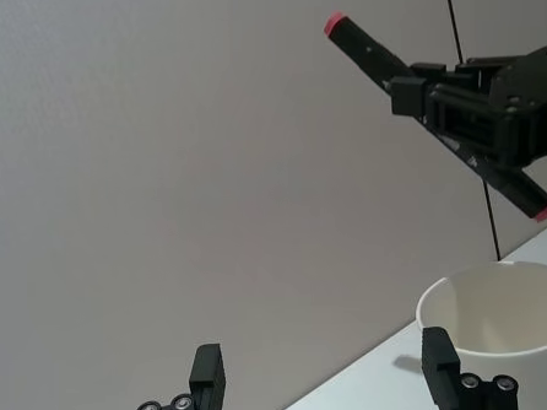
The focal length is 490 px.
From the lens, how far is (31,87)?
0.925 feet

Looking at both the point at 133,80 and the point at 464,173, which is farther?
the point at 464,173

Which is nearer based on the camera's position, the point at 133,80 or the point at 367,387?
the point at 133,80

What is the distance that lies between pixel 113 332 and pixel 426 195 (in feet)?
0.921

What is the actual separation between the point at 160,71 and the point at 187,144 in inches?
1.95

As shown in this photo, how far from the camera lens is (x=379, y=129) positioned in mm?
398

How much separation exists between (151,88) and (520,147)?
224mm

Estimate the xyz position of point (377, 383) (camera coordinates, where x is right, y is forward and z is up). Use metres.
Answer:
(0.084, 0.390, -0.144)

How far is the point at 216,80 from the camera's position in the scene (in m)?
0.331

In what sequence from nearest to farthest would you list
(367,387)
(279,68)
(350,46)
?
(350,46)
(279,68)
(367,387)

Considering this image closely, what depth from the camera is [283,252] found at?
37.1 cm

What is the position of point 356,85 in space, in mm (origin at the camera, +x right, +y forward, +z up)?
(67, 382, 96)

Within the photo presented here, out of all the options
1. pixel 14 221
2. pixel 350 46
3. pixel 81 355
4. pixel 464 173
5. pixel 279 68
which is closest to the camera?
pixel 350 46

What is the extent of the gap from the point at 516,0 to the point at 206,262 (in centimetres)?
39.2

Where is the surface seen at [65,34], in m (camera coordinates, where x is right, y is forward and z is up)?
(-0.122, 0.287, 0.100)

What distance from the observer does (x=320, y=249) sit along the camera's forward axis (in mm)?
386

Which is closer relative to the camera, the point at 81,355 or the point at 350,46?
the point at 350,46

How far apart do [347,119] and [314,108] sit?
32 millimetres

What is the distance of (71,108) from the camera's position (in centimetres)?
29.3

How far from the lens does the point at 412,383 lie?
0.379 meters

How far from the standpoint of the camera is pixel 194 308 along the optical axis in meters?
0.343

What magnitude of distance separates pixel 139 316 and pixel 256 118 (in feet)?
0.514

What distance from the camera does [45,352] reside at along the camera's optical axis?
0.302m
